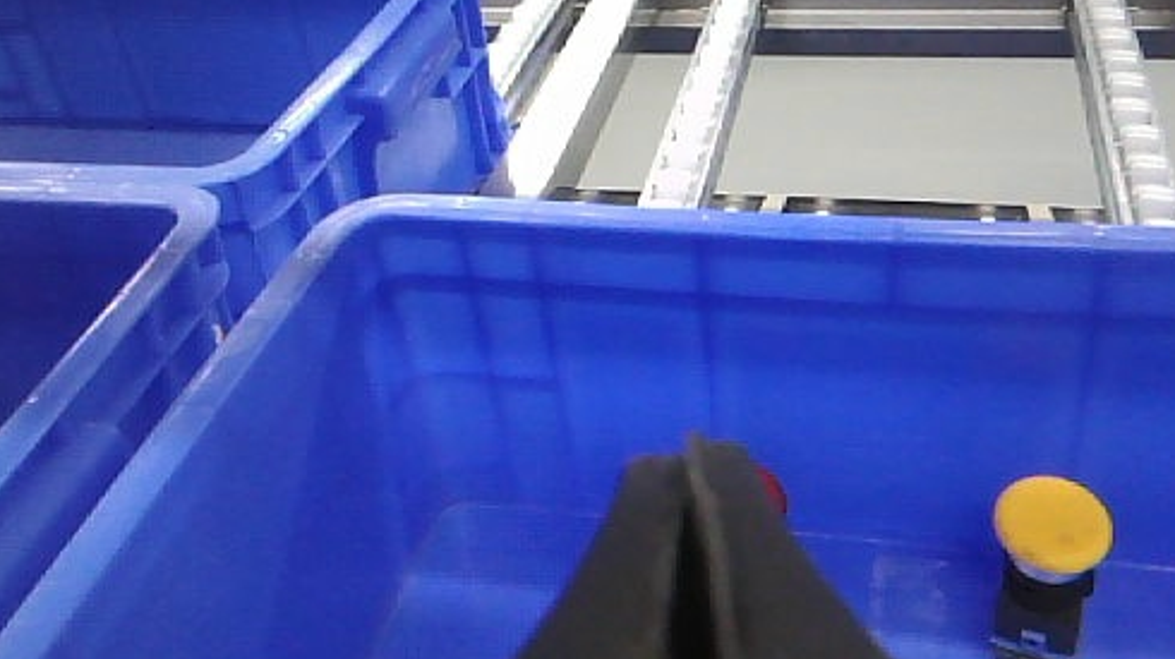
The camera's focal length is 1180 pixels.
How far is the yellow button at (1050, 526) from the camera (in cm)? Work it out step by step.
True size ≈ 3.8 cm
Endpoints: (996, 526), (1111, 526)
Size in the image = 1111 - 996 = 115 px
Depth = focal length · true size / size in the image = 1180 · 3.8 / 115 = 39.0 cm
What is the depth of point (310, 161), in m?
0.540
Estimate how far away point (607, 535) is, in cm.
9.3
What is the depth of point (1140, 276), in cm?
40.3
